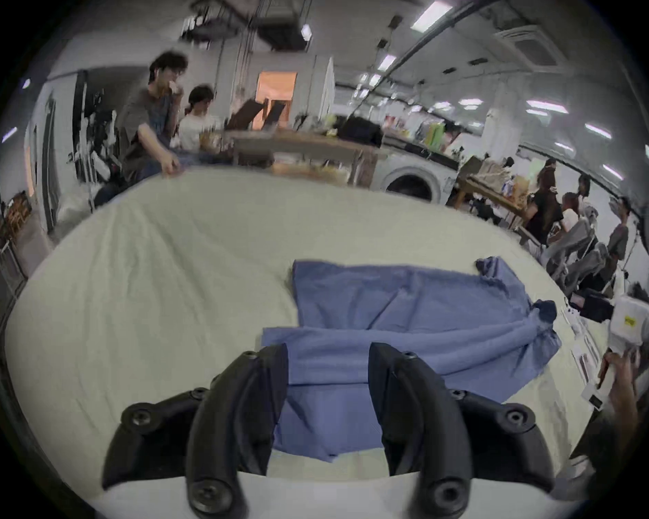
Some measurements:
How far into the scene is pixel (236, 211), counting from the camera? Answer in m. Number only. 0.442
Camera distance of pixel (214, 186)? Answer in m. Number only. 0.564
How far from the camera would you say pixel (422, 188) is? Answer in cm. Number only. 115.9
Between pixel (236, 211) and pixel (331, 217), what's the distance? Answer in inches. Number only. 9.6
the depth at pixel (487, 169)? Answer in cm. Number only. 106.8
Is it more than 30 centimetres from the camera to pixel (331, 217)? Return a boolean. True
